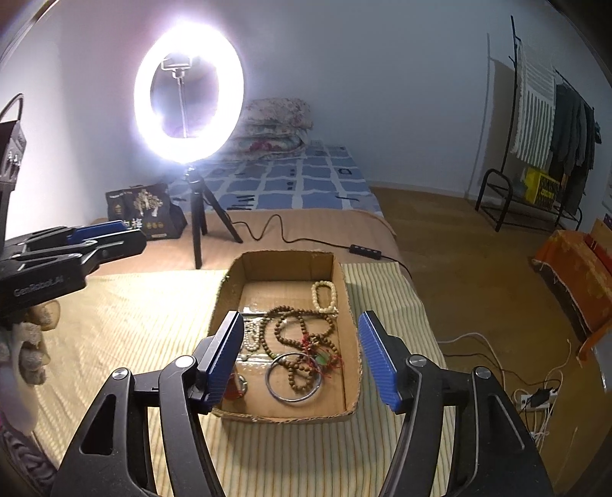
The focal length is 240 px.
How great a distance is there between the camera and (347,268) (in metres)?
0.444

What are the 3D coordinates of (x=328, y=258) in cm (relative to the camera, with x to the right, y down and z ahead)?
(4.6, 0.7, 38.8)

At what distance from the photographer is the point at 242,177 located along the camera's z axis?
0.931 metres

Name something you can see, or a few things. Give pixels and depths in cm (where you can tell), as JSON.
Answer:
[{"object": "striped mat", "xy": [126, 329], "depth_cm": 31.6}, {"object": "cardboard box", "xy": [345, 338], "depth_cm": 29.6}, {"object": "metal bangle", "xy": [293, 377]}, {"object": "cream bracelet", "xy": [324, 296]}]

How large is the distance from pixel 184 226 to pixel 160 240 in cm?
7.8

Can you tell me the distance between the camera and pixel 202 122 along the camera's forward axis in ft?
1.064

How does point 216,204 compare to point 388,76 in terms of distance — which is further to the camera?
point 388,76

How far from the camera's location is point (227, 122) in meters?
0.312

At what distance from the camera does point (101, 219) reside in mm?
618

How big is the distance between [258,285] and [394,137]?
5.172ft

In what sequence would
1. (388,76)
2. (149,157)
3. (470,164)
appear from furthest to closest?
(470,164) > (388,76) > (149,157)

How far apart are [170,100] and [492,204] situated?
7.544 feet

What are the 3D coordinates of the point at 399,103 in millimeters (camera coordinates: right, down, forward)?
(689, -1052, 1297)

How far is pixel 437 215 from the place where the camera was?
4.547 feet

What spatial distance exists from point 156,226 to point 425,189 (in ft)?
6.111

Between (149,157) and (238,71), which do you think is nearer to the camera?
(238,71)

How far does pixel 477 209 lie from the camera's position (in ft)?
4.783

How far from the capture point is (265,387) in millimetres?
262
